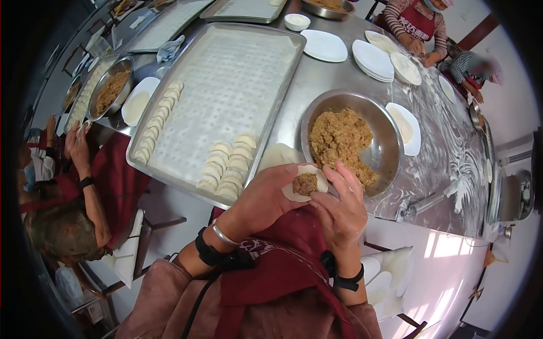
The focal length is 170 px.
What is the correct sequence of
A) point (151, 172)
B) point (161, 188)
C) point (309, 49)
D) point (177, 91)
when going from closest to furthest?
1. point (151, 172)
2. point (177, 91)
3. point (309, 49)
4. point (161, 188)

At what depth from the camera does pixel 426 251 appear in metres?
1.142

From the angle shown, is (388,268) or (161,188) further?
(161,188)

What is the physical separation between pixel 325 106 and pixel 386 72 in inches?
13.38

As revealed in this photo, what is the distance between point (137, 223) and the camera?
1.645 feet

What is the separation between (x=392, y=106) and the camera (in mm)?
486

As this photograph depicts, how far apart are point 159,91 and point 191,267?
19.46 inches

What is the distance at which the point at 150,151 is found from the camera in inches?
15.26

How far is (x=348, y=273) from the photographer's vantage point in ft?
0.843

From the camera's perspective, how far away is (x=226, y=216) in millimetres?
234

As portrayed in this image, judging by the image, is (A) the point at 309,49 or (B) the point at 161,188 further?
(B) the point at 161,188

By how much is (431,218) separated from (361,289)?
45.4 cm

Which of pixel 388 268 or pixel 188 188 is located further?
pixel 388 268

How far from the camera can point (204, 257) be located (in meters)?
0.231

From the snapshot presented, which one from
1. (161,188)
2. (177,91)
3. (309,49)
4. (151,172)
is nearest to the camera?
(151,172)

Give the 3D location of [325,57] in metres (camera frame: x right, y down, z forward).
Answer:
(0.153, -0.388, 0.488)

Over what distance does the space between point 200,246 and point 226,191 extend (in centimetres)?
17.0

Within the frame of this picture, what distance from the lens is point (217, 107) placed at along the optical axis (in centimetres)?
43.7

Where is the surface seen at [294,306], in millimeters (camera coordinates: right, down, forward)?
(19, 181, 180)

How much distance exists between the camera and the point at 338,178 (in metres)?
0.238

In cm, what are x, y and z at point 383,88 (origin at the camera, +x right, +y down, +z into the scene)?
(38.4, -30.9, 51.3)

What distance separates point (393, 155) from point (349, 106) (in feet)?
0.616

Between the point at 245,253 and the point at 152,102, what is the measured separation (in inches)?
19.43
